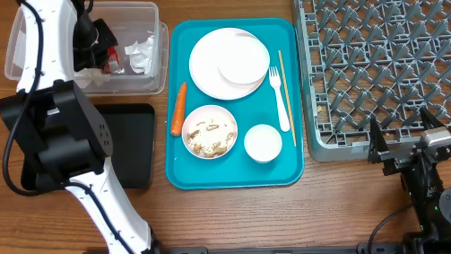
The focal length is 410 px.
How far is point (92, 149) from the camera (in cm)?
53.4
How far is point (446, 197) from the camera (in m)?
0.593
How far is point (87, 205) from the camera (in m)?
0.585
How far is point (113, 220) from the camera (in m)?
0.610
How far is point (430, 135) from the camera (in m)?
0.746
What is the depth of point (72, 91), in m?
0.492
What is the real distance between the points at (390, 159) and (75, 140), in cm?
48.4
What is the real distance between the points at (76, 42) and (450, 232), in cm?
67.8
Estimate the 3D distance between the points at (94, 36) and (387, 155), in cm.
55.9
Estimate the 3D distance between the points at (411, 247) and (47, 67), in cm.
63.0
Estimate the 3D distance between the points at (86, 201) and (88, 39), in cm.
29.8
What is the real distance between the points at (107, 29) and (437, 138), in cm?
64.6
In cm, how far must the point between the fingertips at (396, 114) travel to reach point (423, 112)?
4.9
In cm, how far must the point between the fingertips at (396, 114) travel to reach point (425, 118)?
5.3
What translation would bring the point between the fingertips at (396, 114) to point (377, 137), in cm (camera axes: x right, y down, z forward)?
-4.7, 3.8, -3.9
